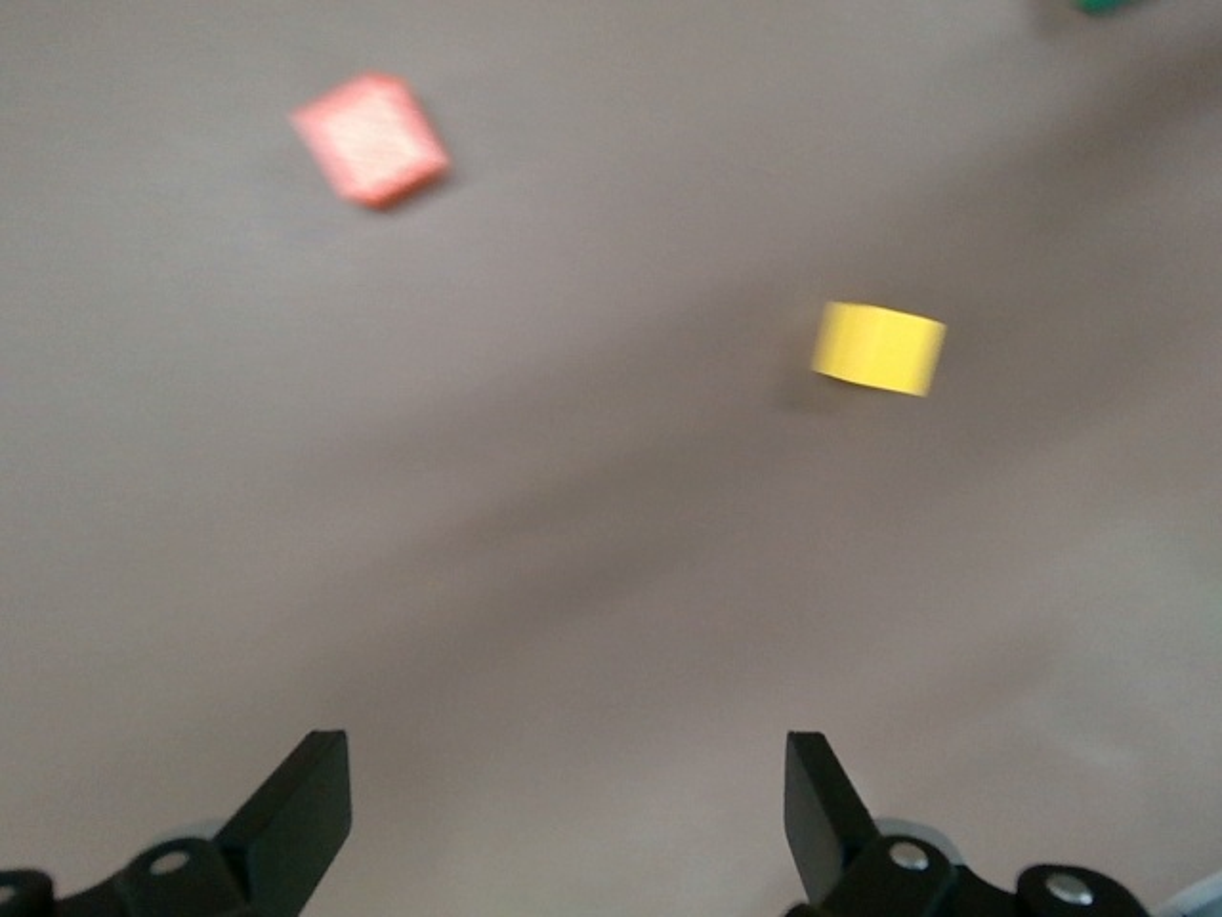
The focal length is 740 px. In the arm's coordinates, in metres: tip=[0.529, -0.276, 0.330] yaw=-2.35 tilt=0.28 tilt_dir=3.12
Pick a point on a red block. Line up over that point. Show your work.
Red block: pixel (367, 132)
Going straight down, the gripper lands at: (499, 418)
Error right in the picture ≈ -0.060 m
Error up in the picture ≈ 0.167 m
Picture right, in the arm's axes = (cos(yaw), sin(yaw)) = (cos(-2.35), sin(-2.35)) = (-0.703, -0.711)
Picture up, in the arm's axes = (-sin(yaw), cos(yaw)) = (0.711, -0.703)
Move = error right × picture right + error up × picture up = -0.060 × (-0.703, -0.711) + 0.167 × (0.711, -0.703) = (0.161, -0.075) m
Target = tip + move = (0.529, -0.276) + (0.161, -0.075) = (0.690, -0.351) m
Length of the move = √(0.161² + (-0.075)²) = 0.178 m
Lined up to begin with (within 0.02 m)? 0.178 ≥ 0.02, so no
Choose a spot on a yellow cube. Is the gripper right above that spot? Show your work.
Yellow cube: pixel (871, 344)
Going straight down, the gripper lands at: (499, 418)
Error right in the picture ≈ 0.241 m
Error up in the picture ≈ 0.042 m
Picture right, in the arm's axes = (cos(yaw), sin(yaw)) = (cos(-2.35), sin(-2.35)) = (-0.703, -0.711)
Picture up, in the arm's axes = (-sin(yaw), cos(yaw)) = (0.711, -0.703)
Move = error right × picture right + error up × picture up = 0.241 × (-0.703, -0.711) + 0.042 × (0.711, -0.703) = (-0.140, -0.201) m
Target = tip + move = (0.529, -0.276) + (-0.140, -0.201) = (0.389, -0.477) m
Length of the move = √((-0.140)² + (-0.201)²) = 0.245 m
Lined up (within 0.02 m)? 0.245 ≥ 0.02, so no
